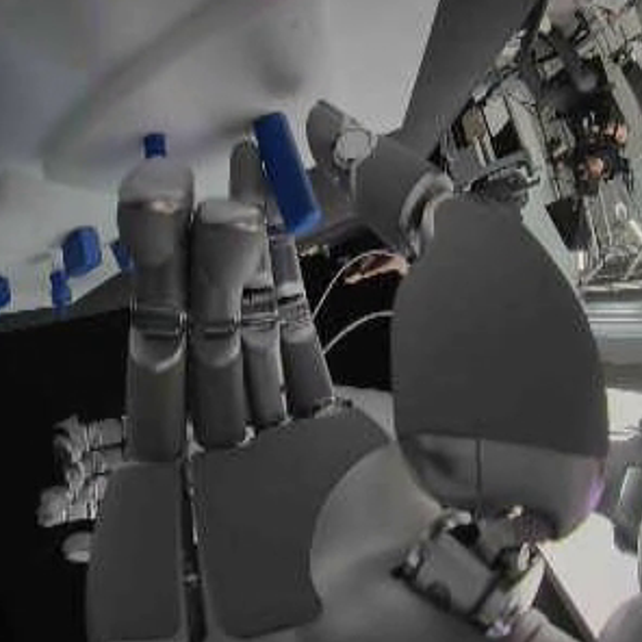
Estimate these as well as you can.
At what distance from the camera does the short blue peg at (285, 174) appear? ~0.109 meters
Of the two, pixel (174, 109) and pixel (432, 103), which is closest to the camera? Pixel (174, 109)
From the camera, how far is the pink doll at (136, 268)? No pink doll visible
